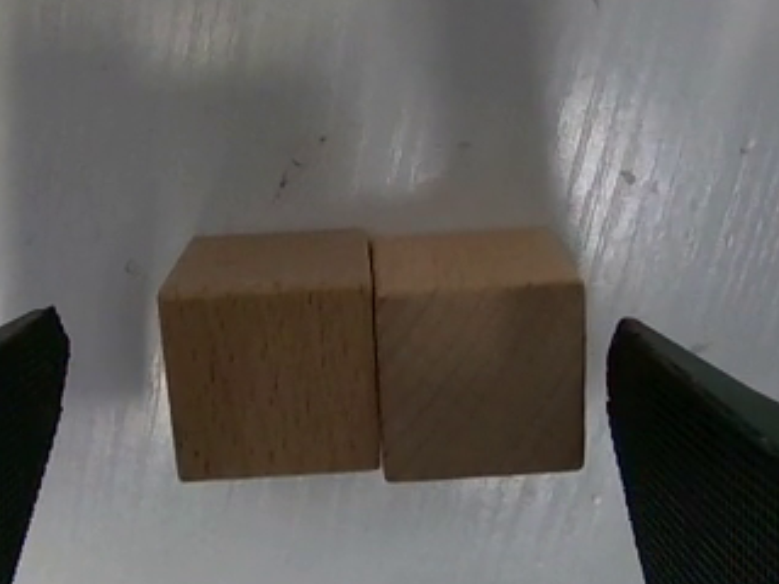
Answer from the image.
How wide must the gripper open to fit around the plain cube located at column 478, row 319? 2.9 centimetres
